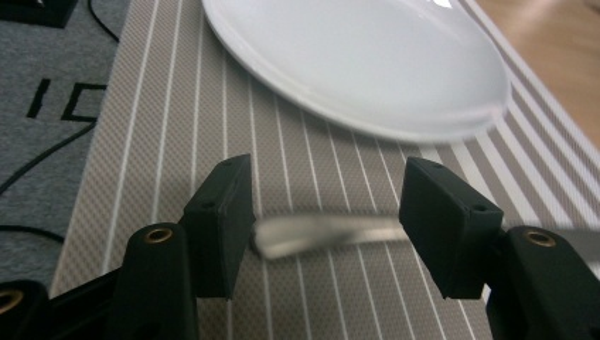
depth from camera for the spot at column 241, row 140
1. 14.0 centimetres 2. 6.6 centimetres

1

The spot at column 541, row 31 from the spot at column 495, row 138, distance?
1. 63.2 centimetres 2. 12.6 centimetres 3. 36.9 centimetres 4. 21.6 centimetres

4

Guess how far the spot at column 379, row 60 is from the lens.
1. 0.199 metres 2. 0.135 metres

1

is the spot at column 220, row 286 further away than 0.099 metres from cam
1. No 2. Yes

1

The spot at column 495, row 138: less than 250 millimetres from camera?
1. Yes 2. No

1

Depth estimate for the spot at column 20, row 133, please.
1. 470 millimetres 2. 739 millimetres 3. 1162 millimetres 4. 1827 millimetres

2

